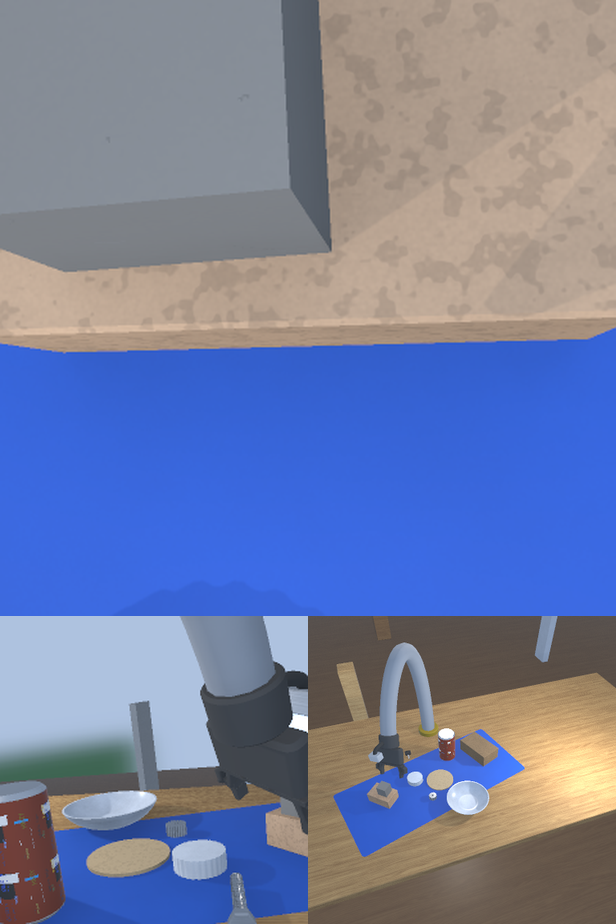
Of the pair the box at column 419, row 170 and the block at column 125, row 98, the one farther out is the box.
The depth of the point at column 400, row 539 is 15.2 cm.
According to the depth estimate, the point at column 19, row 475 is 16.2 cm from the camera.
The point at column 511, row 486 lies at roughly 15.1 cm from the camera.
